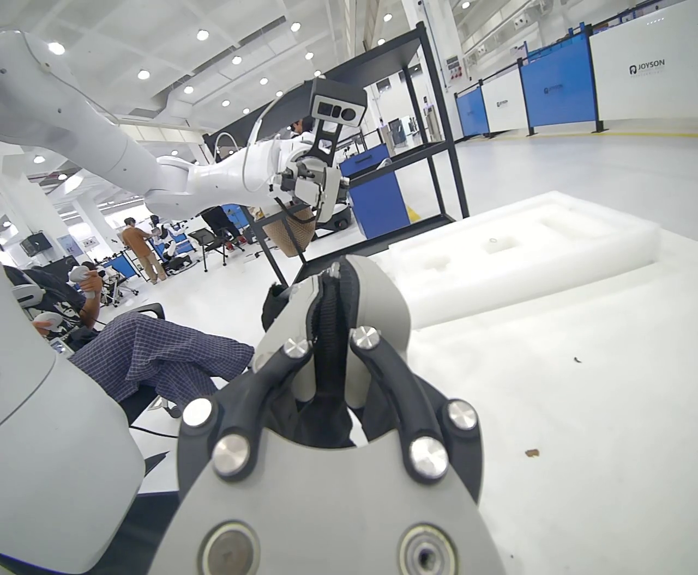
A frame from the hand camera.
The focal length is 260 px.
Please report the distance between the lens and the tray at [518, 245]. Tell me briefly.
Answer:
Depth: 13.5 inches.
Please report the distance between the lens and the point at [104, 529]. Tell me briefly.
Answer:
Depth: 10.3 inches.
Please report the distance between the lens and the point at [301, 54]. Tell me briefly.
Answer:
Depth: 209.3 inches.
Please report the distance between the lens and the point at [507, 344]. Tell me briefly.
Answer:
Depth: 10.4 inches.
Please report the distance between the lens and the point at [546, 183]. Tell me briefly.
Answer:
Depth: 84.0 inches.
